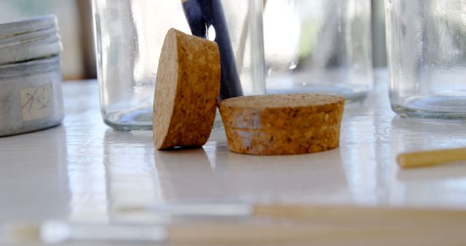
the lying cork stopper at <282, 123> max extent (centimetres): 6.4
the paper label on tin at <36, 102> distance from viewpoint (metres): 0.853
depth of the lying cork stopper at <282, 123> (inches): 27.8
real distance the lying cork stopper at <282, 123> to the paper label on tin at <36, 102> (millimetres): 215
